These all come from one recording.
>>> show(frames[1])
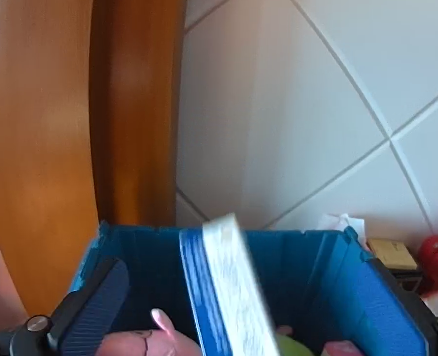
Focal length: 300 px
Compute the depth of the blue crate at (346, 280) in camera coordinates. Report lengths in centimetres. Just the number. 42.2
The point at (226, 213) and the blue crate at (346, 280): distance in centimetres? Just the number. 29.7
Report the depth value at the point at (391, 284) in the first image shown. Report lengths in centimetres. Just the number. 8.4
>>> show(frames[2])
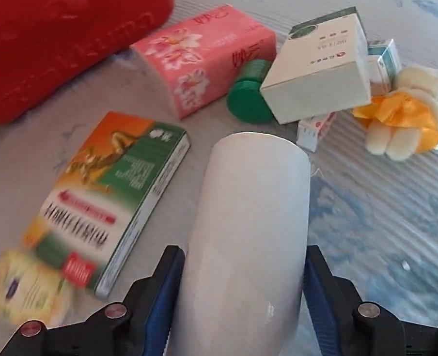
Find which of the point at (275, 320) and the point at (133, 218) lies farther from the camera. point at (133, 218)
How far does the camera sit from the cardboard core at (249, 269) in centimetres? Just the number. 9.0
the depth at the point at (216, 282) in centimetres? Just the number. 8.8
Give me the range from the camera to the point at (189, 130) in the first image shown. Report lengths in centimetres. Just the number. 57.3
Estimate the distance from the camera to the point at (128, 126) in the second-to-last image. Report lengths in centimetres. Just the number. 46.8
